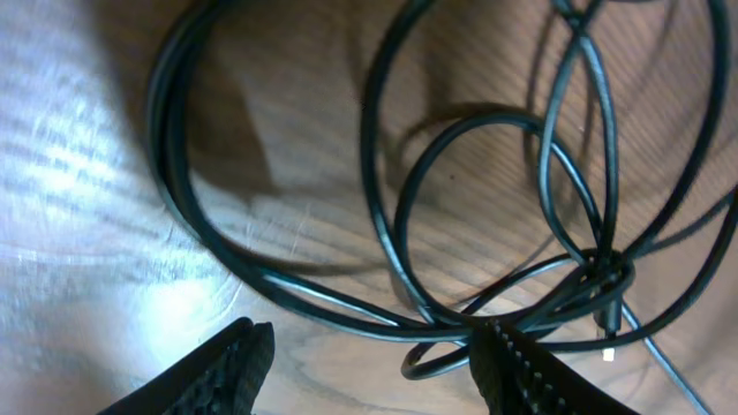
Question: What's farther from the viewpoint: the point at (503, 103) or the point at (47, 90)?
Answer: the point at (503, 103)

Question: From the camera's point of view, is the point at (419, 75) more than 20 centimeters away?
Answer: no

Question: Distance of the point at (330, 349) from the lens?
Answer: about 16.1 centimeters

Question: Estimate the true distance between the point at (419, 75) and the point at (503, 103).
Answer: about 3.7 centimeters

